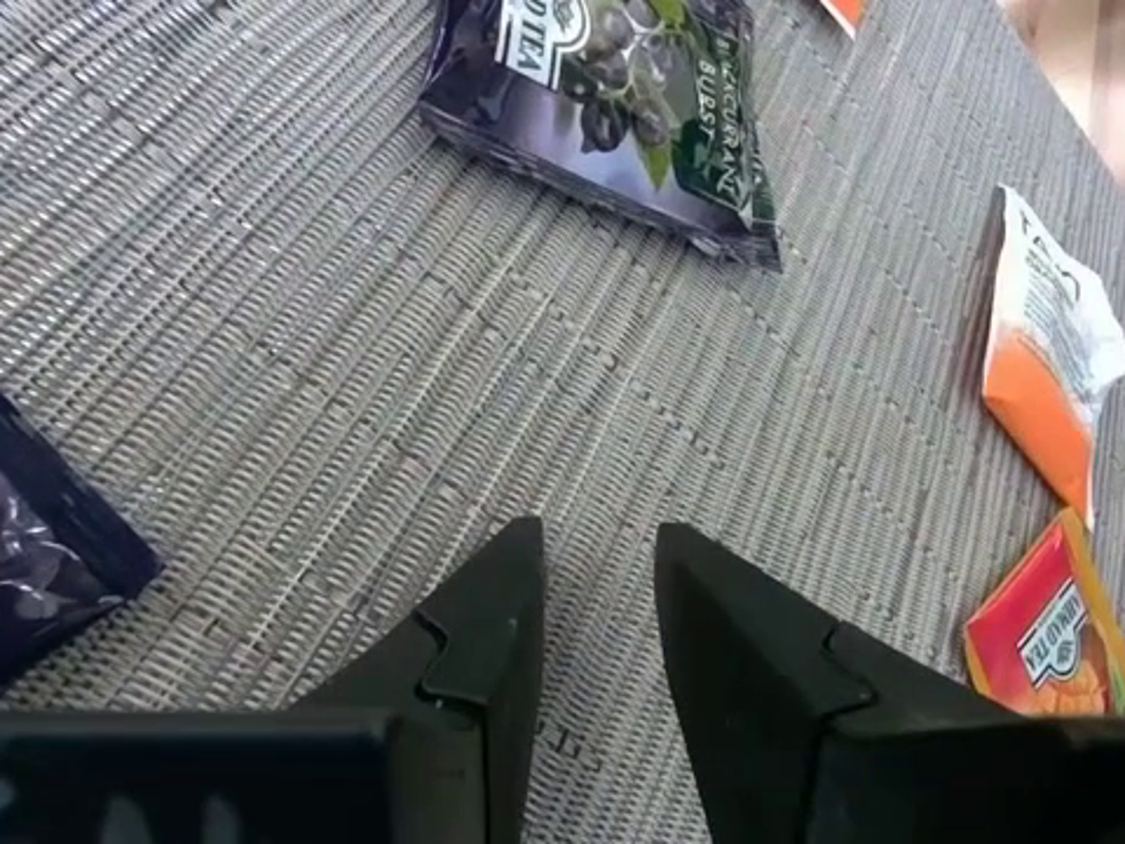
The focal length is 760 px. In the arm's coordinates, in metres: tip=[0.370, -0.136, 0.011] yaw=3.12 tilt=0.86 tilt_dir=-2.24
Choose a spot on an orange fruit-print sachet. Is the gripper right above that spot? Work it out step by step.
Orange fruit-print sachet: at (1044, 643)
Going straight down, the gripper lands at: (581, 566)
Error right in the image ~ 0.131 m
Error up in the image ~ -0.010 m
Image right, in the arm's axes = (cos(yaw), sin(yaw)) = (cos(3.12), sin(3.12)) = (-1.000, 0.022)
Image up, in the arm's axes = (-sin(yaw), cos(yaw)) = (-0.022, -1.000)
Move = error right * image right + error up * image up = 0.131 * (-1.000, 0.022) + (-0.010) * (-0.022, -1.000) = (-0.131, 0.013) m
Goal = tip + move = (0.370, -0.136) + (-0.131, 0.013) = (0.239, -0.123) m
Length of the move = sqrt((-0.131)**2 + 0.013**2) = 0.132 m
Lined up (within 0.02 m)? 0.132 >= 0.02, so no
